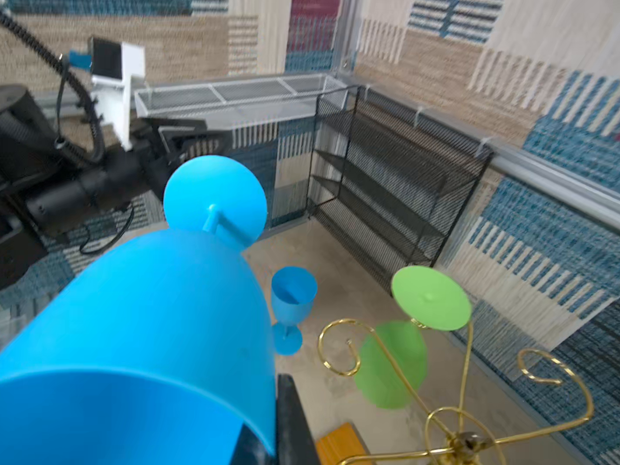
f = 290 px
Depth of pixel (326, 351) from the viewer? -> ~630 mm
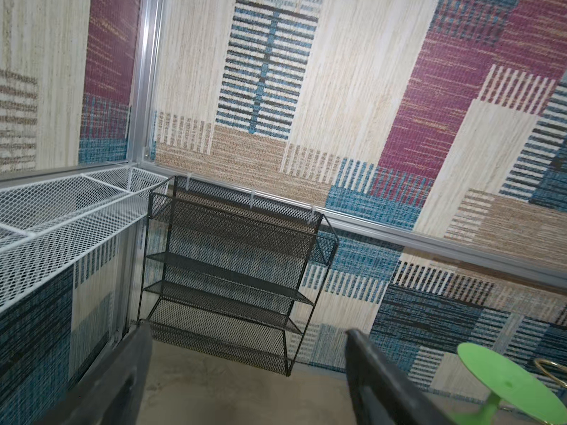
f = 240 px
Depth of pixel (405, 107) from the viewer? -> ~519 mm
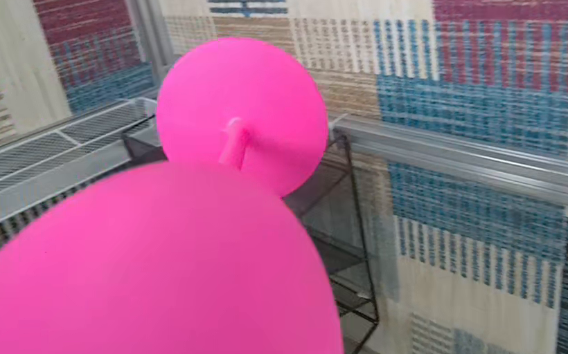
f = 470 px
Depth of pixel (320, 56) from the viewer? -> ~577 mm
